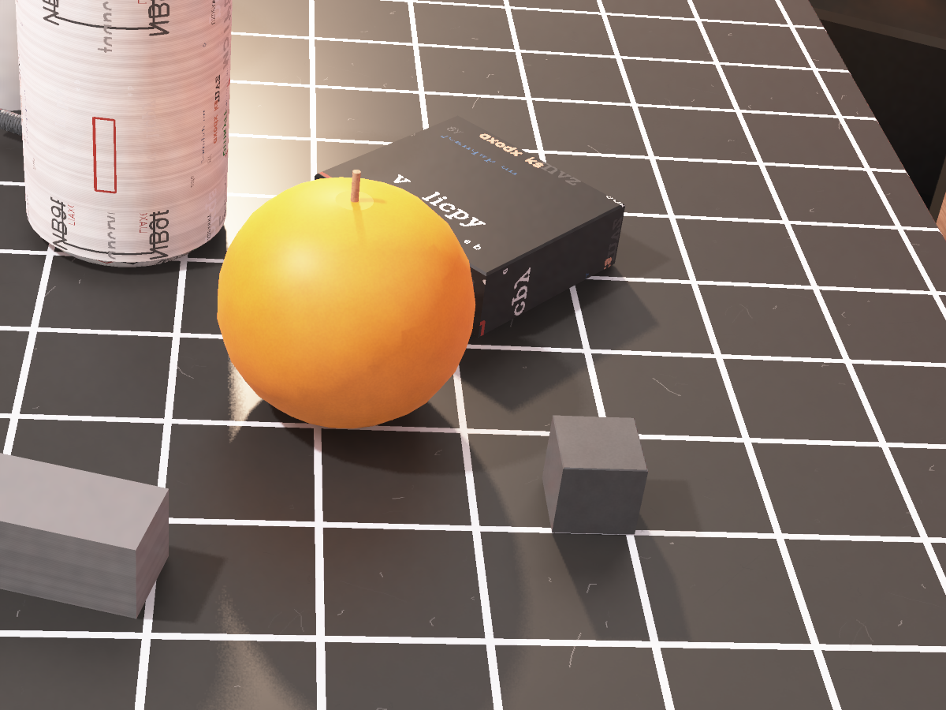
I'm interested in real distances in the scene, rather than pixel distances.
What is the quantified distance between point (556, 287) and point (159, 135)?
15.4cm

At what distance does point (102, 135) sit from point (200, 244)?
6.2cm

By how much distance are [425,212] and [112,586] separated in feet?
0.497

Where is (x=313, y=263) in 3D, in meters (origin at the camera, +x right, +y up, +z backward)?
(-0.048, 0.027, -0.510)

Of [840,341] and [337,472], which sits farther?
[840,341]

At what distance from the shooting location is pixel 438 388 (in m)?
0.541

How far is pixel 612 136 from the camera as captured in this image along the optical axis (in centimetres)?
74.2

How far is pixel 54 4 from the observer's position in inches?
21.98

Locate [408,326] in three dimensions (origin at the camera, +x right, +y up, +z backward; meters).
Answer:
(-0.019, 0.009, -0.515)

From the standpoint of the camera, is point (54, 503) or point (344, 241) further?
point (344, 241)

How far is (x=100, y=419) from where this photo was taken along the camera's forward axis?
1.797 ft

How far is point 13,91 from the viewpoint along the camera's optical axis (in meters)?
0.698

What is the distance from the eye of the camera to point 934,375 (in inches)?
24.37

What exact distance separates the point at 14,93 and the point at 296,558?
289 millimetres

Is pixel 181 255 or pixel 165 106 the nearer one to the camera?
pixel 165 106

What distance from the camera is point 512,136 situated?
732 millimetres

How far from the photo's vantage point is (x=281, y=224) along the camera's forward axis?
522 mm

